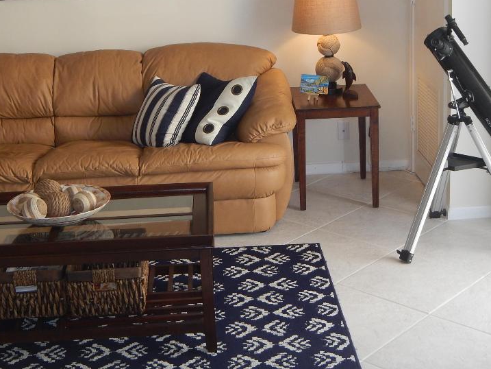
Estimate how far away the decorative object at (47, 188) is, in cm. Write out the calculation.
Opposite edges: (33, 188), (60, 188)
Actual size ≈ 11.3 cm
Size in the image = 60 - 33 = 27 px
Focal length ≈ 870 px
Depth = focal length * actual size / size in the image = 870 * 11.3 / 27 = 364.1 cm
